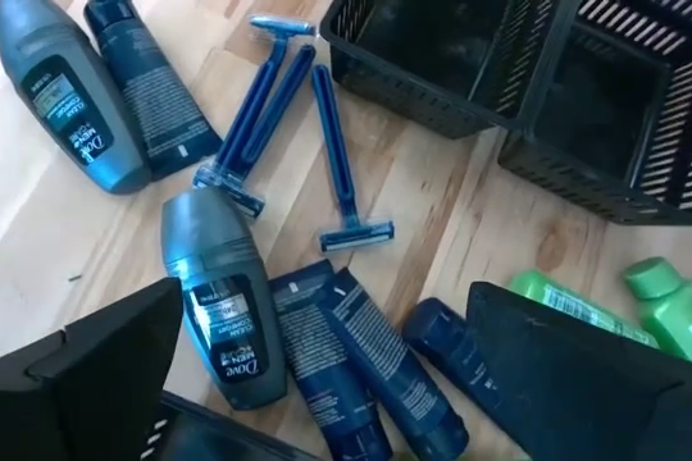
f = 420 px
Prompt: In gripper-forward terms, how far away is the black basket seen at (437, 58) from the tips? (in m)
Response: ~0.19 m

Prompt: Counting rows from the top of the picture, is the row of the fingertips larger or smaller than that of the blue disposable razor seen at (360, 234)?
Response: larger

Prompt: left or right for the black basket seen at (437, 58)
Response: right

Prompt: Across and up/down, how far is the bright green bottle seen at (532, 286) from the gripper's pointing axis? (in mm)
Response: 119 mm right / 46 mm down

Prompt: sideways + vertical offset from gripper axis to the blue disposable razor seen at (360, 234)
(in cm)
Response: 3 cm right / 2 cm down

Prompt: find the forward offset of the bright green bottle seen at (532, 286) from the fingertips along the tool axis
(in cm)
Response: ~10 cm

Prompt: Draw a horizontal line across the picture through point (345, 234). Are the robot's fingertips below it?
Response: yes

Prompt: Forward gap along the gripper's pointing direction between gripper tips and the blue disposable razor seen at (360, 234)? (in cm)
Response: ~11 cm

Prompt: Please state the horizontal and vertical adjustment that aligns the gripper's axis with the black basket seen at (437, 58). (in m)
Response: 0.09 m right / 0.07 m up

